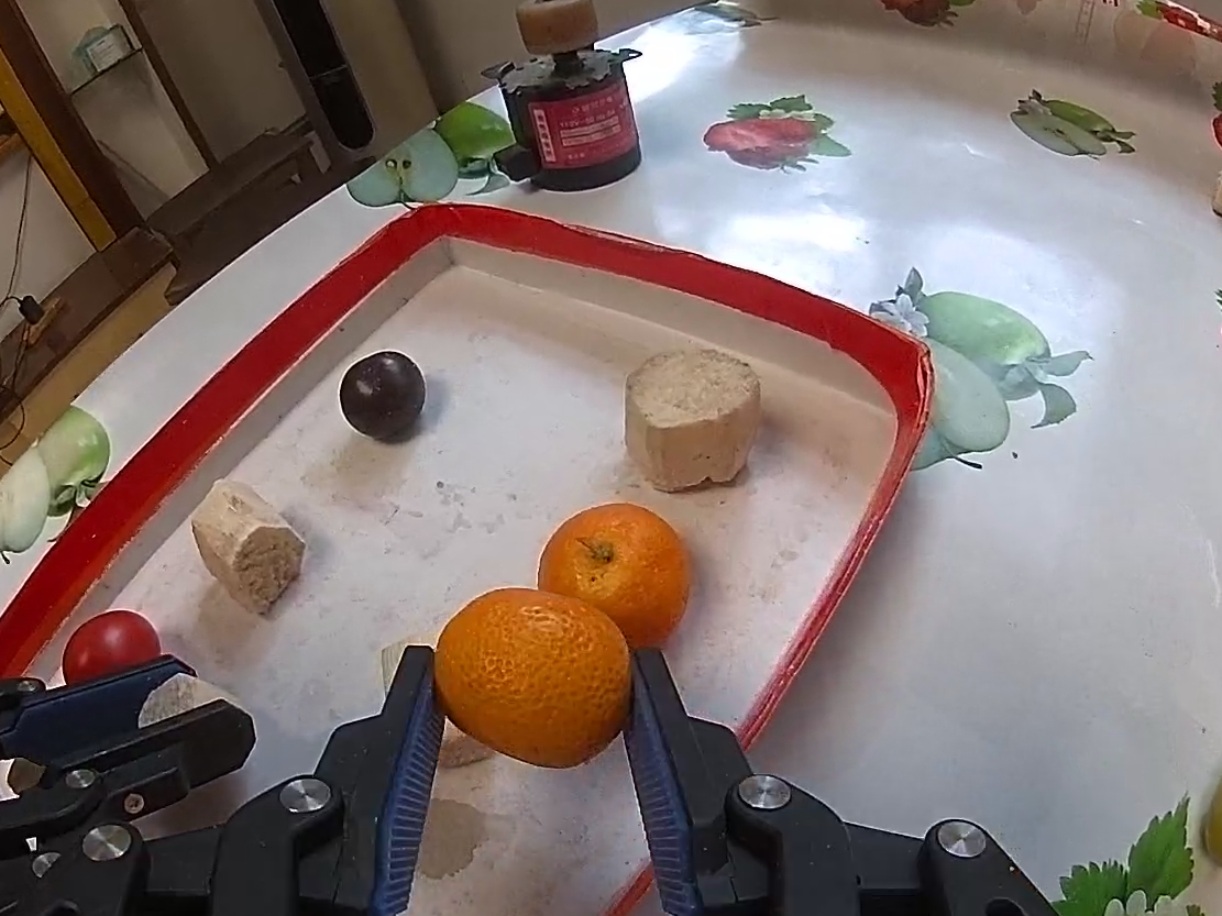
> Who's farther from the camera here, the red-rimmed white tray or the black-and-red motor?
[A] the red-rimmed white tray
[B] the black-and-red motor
B
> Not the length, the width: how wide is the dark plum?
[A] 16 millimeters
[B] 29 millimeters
B
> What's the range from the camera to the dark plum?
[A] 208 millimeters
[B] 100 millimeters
A
